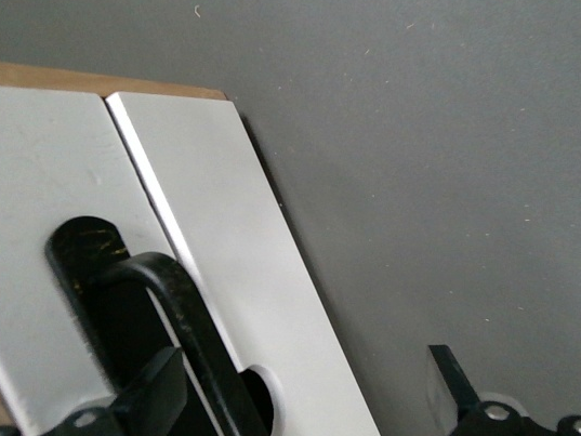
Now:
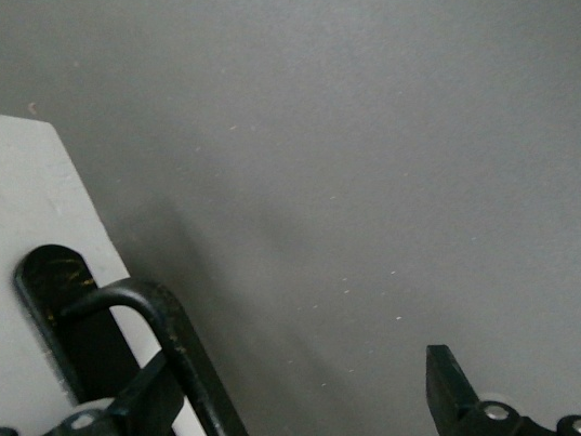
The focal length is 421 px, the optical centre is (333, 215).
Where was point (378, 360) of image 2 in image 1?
[555, 301]
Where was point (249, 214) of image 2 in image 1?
[420, 128]
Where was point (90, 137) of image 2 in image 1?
[252, 42]
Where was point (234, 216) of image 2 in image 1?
[402, 130]
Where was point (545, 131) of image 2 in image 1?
out of view
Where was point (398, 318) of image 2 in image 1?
out of view
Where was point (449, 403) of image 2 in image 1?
on the gripper
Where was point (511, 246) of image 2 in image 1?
out of view
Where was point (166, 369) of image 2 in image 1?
on the gripper
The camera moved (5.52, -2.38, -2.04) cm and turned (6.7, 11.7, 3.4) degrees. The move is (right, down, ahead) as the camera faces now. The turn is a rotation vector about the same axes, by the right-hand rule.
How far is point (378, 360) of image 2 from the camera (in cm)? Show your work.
Same point in image 1: (555, 301)
Lens distortion: small
Without the rotation = (555, 301) rotated by (-6.7, -11.7, -3.4) degrees = (465, 334)
Shift in x = 465 - 378 = 87 px
Pixels from centre = 465 - 333 = 132 px
Depth = (focal length * move right - pixels from centre * move ahead) / shift = (421 * 5.52 - 132 * (-2.04)) / 87 = (2323.92 - (-269.28)) / 87 = 2593.2 / 87 = 29.8 cm
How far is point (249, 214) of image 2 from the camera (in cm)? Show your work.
Same point in image 1: (420, 128)
Lens distortion: small
Without the rotation = (420, 128) rotated by (-6.7, -11.7, -3.4) degrees = (328, 177)
Shift in x = 328 - 249 = 79 px
Pixels from centre = 328 - 333 = -5 px
Depth = (focal length * move right - pixels from centre * move ahead) / shift = (421 * 5.52 - (-5) * (-2.04)) / 79 = (2323.92 - 10.2) / 79 = 2313.72 / 79 = 29.3 cm
